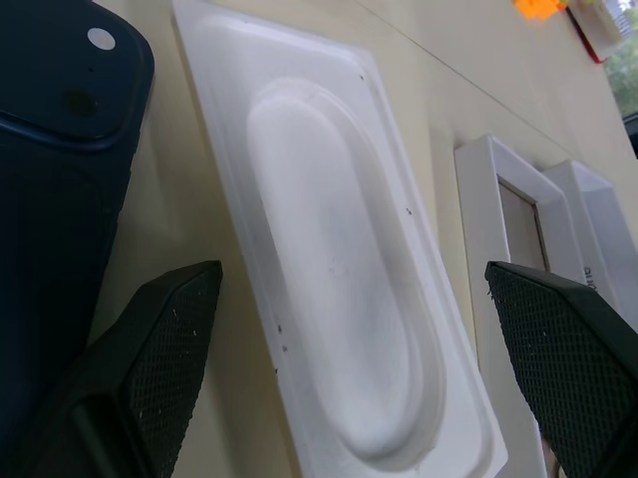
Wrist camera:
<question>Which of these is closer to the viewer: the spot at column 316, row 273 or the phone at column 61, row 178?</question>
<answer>the phone at column 61, row 178</answer>
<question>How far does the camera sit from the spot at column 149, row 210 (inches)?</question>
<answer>4.0 in</answer>
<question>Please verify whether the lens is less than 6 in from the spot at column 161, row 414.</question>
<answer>yes</answer>
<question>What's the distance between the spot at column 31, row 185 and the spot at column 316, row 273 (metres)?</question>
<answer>0.079 m</answer>
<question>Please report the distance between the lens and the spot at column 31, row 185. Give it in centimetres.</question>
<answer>8.5 cm</answer>
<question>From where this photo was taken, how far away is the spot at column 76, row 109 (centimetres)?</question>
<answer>9.5 cm</answer>
